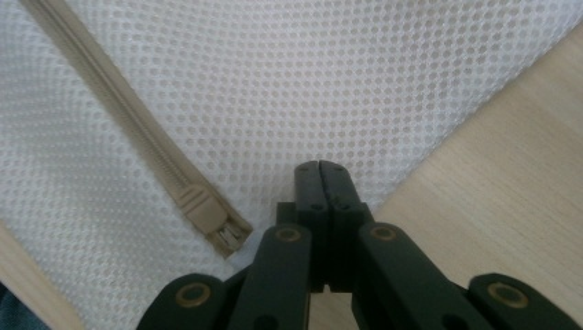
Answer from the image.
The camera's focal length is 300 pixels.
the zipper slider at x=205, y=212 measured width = 1.0 cm
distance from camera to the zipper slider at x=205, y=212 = 9.8 cm
